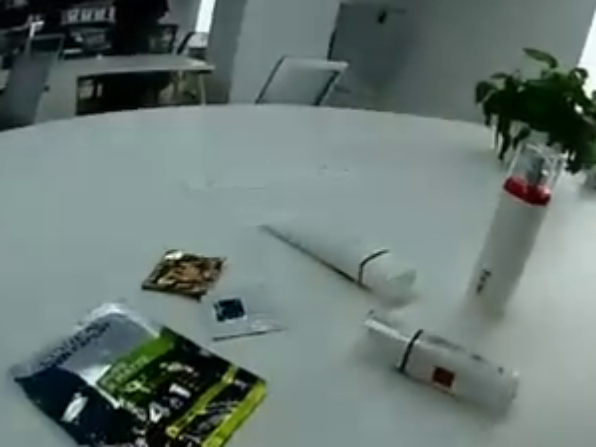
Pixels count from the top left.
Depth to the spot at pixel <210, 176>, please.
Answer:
61.1 centimeters
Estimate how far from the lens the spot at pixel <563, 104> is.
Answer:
86.3 centimeters
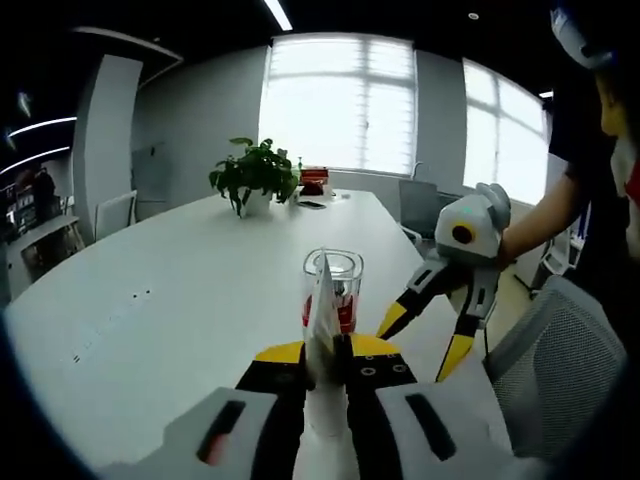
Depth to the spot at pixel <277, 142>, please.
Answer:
219.1 centimeters
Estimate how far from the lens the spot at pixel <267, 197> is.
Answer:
86.6 centimeters
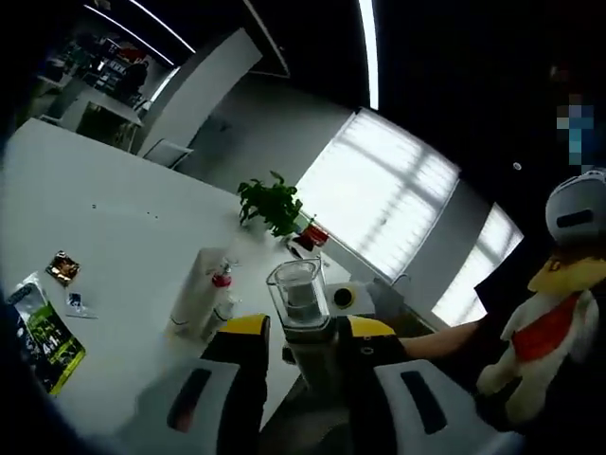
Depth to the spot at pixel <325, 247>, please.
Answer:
246.8 centimeters
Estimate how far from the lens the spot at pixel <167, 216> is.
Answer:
55.8 centimeters
